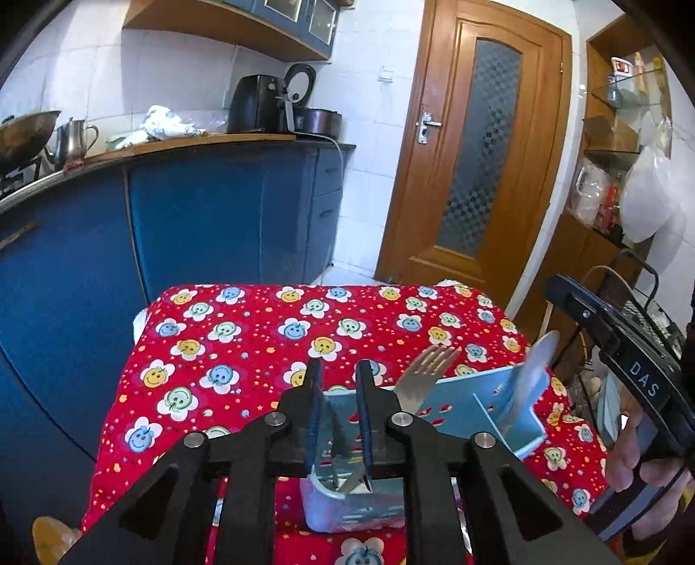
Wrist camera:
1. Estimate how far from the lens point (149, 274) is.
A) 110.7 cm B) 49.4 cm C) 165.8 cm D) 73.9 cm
B) 49.4 cm
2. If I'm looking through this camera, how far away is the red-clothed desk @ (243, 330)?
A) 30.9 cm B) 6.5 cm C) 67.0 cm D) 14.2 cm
A) 30.9 cm
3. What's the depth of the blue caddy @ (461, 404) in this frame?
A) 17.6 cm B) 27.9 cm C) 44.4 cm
A) 17.6 cm
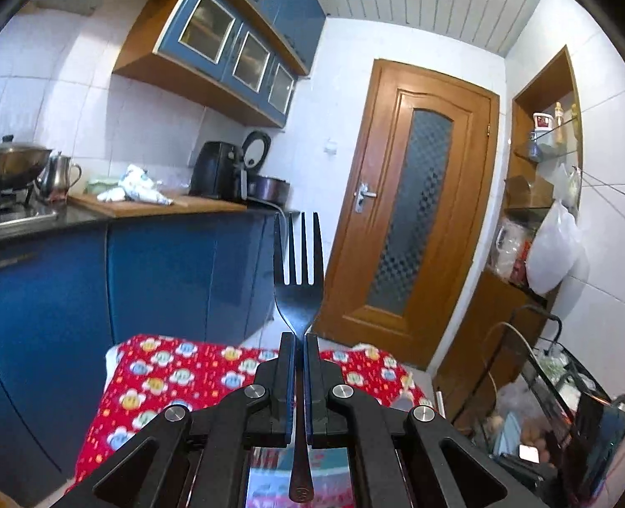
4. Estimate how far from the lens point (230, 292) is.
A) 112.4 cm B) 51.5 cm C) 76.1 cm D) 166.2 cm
A) 112.4 cm
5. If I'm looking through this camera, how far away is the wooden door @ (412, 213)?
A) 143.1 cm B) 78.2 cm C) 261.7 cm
A) 143.1 cm
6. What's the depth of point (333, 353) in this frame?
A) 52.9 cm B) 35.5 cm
A) 52.9 cm
